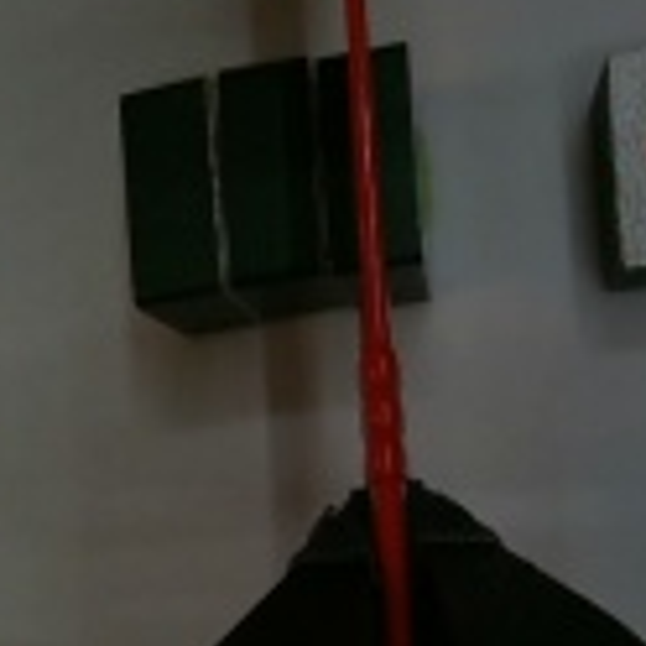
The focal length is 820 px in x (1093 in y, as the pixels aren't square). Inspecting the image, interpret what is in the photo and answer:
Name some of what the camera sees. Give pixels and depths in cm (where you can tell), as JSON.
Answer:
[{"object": "red toy knife", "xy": [356, 75]}, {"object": "dark green sushi roll", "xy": [226, 190], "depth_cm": 17.6}]

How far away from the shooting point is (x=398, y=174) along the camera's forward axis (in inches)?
6.77

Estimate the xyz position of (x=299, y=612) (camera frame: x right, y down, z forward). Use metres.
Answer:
(-0.003, 0.025, 0.093)

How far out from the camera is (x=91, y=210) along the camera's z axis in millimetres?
220

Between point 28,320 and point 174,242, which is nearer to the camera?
point 174,242

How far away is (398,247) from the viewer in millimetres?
170

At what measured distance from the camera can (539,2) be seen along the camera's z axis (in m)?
0.21

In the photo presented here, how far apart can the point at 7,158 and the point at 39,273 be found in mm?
26

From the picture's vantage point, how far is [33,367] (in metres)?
0.22

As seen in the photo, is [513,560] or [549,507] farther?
[549,507]

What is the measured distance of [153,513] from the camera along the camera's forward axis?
8.18 inches

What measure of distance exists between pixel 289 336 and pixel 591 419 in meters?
0.08

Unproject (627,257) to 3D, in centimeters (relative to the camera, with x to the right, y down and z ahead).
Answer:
(6.5, -1.0, 17.2)

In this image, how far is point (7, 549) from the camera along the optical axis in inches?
8.41

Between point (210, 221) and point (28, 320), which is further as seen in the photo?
point (28, 320)

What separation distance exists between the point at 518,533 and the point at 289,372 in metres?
0.06

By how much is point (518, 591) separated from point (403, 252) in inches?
3.31

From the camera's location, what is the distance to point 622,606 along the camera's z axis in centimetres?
18.6
